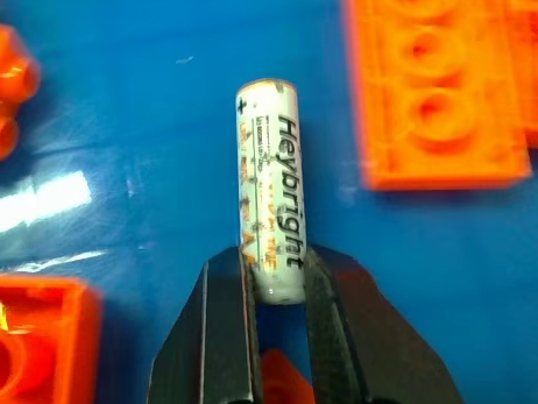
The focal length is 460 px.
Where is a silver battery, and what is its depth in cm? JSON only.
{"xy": [270, 192], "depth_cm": 9.9}
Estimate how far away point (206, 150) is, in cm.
11.9
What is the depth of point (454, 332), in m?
0.10
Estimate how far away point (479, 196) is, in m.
0.11
